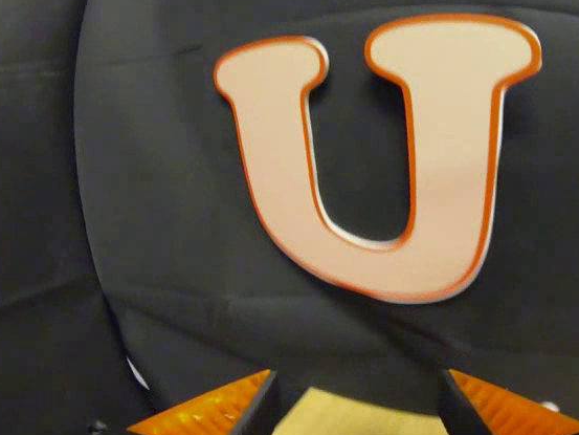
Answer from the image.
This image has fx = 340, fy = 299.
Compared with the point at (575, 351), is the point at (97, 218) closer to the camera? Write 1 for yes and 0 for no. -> 0
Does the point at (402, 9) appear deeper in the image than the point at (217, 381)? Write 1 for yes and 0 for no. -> 0
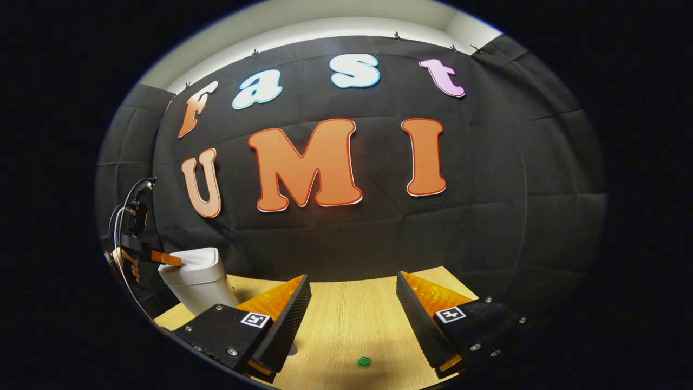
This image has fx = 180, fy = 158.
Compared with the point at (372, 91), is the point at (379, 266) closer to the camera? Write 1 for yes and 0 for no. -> 0
